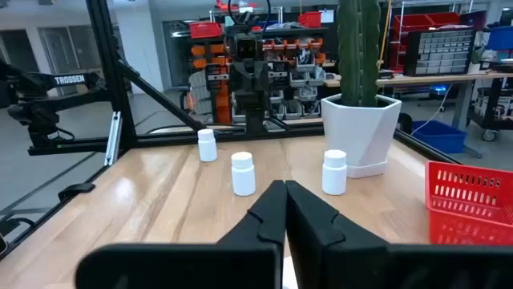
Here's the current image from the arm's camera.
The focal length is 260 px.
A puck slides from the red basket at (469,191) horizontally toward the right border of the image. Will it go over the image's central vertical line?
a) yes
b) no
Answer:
b)
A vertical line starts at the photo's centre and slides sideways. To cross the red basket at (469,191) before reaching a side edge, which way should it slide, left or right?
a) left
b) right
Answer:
b)
